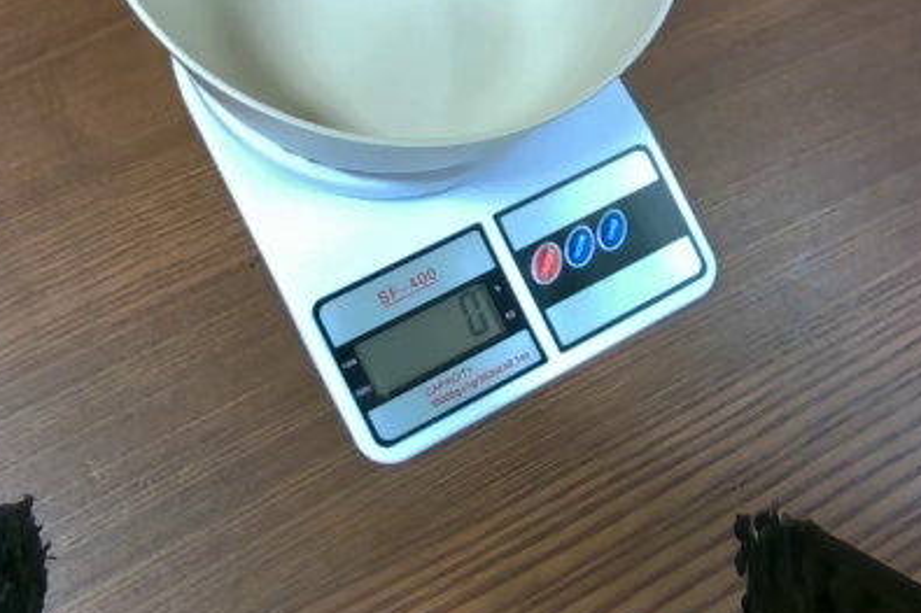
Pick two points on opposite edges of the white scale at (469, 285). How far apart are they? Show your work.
True size ≈ 14.9 cm
Edge pixels: (273, 271), (628, 94)
Size in the image = √((628 − 273)² + (271 − 94)²) = 397 px
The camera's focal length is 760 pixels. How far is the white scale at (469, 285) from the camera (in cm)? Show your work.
Depth = focal length × true size / size in the image = 760 × 14.9 / 397 = 28.5 cm
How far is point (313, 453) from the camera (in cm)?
27.0
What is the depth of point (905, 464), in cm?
29.7
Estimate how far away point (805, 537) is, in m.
0.089
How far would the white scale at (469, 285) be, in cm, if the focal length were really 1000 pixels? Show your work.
Depth = focal length × true size / size in the image = 1000 × 14.9 / 397 = 37.5 cm
